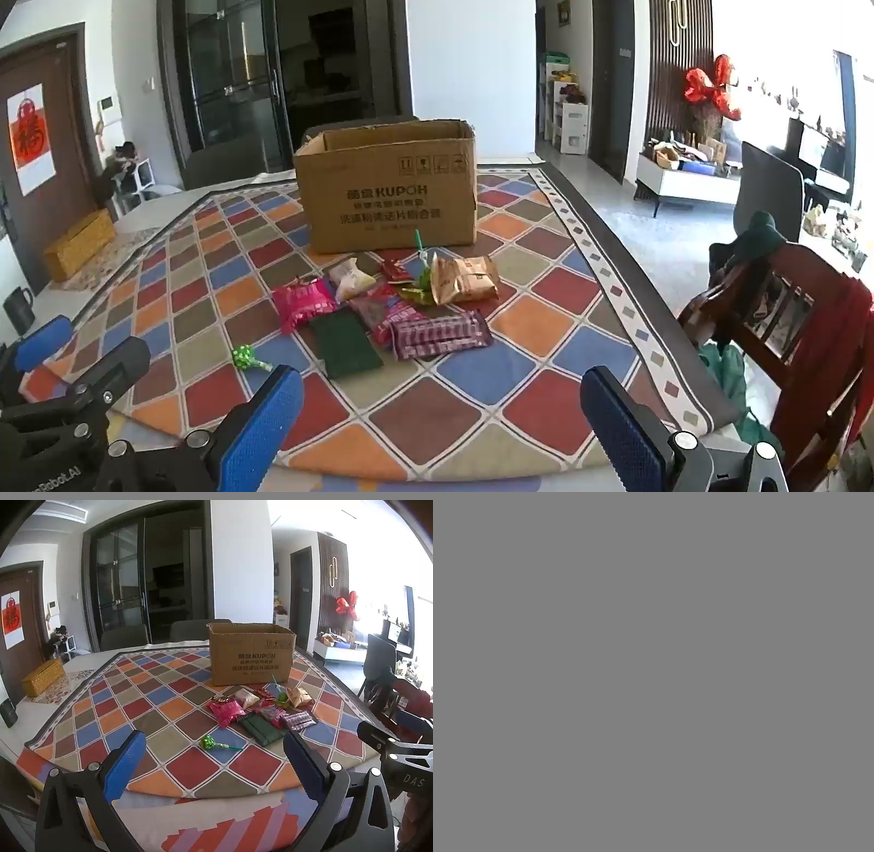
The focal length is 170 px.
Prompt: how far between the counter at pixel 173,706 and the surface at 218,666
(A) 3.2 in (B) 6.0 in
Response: B

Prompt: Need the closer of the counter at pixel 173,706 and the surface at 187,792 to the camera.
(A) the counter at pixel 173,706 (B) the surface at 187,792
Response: B

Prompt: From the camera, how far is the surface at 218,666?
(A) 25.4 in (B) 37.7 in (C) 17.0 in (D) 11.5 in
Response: C

